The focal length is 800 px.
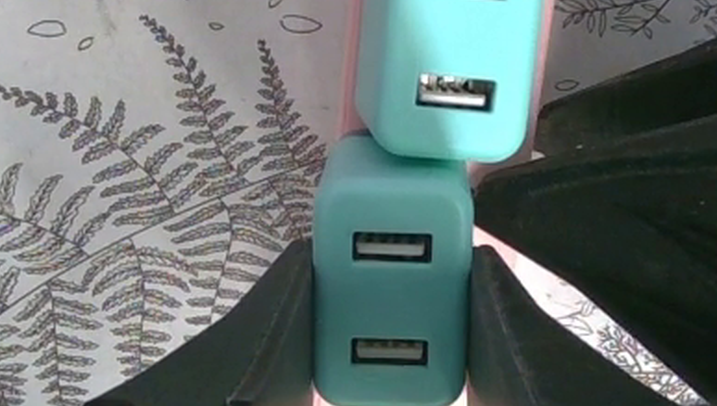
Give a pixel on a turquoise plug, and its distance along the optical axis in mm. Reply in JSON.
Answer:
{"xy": [451, 30], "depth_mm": 122}

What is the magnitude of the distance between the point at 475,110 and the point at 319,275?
1.42 inches

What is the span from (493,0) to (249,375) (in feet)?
0.224

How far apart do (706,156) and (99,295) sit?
0.152 meters

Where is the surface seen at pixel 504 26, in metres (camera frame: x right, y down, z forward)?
(0.023, -0.027, 0.122)

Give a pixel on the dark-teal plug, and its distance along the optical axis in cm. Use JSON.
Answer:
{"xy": [391, 262], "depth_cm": 12.6}

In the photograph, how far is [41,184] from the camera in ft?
0.660

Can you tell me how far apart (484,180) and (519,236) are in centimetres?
1.4

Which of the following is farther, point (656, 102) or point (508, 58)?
point (656, 102)

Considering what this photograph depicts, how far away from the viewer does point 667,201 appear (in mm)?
142

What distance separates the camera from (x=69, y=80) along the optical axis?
195 mm

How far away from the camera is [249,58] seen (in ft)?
0.641

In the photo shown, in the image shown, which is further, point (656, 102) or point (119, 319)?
point (119, 319)

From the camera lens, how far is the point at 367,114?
5.10 inches

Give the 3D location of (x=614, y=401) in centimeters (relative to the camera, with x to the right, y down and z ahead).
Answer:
(2.5, 1.9, 7.7)

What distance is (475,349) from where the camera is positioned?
0.118 meters

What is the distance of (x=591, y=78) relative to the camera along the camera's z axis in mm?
201

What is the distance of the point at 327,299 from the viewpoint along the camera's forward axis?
0.420ft

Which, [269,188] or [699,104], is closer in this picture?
[699,104]
